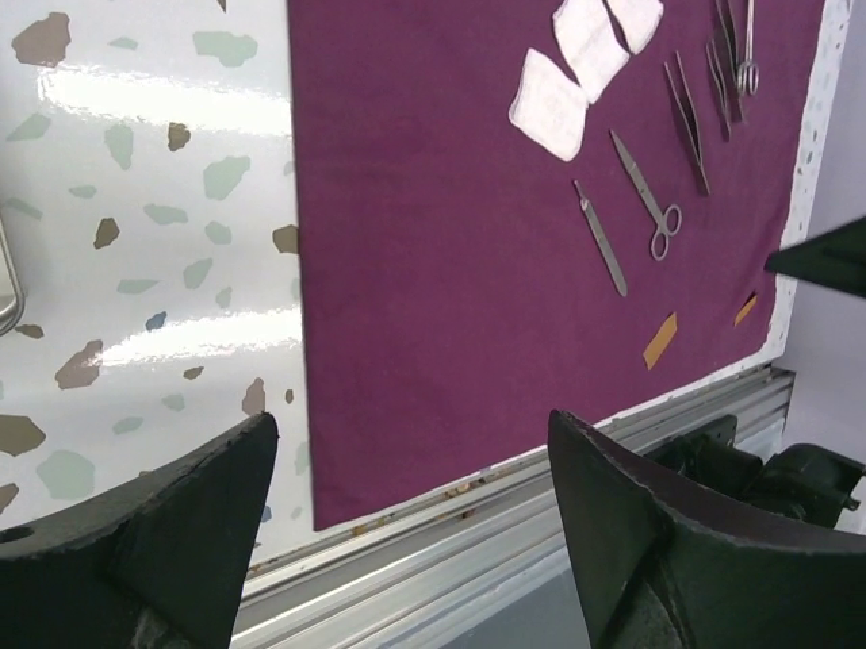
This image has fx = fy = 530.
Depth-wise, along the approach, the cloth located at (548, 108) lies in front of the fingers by 250mm.
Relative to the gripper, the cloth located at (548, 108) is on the right.
